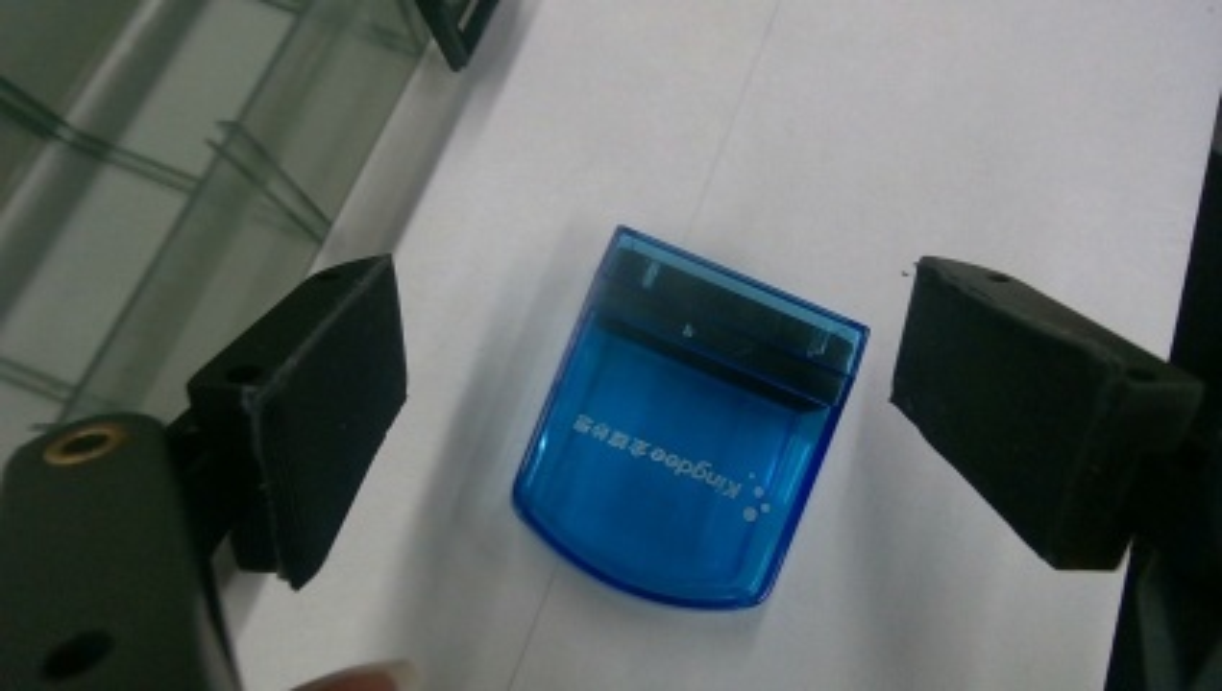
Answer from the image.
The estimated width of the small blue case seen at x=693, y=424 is 4.8 cm.
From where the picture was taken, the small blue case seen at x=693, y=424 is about 10.9 cm away.
